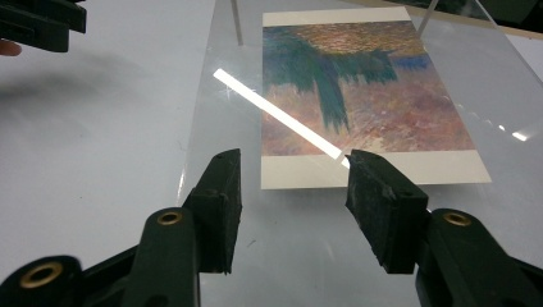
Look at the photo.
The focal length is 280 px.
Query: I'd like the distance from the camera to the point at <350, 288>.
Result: About 5.8 inches from the camera.
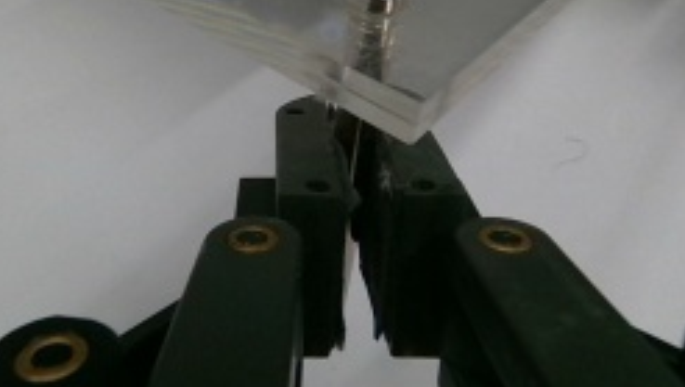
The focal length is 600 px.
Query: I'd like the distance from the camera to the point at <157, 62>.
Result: About 7.3 inches from the camera.
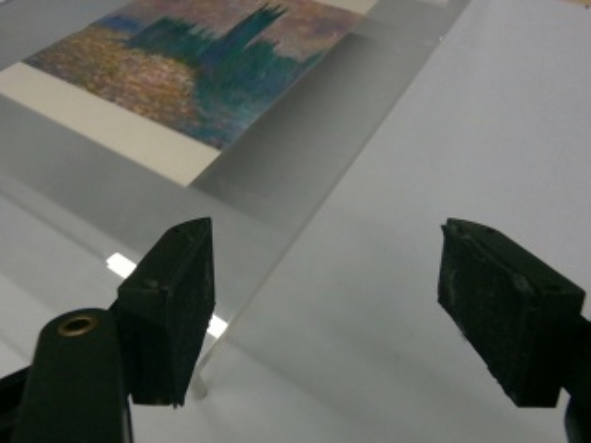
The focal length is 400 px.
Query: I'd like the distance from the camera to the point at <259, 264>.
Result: About 7.8 inches from the camera.
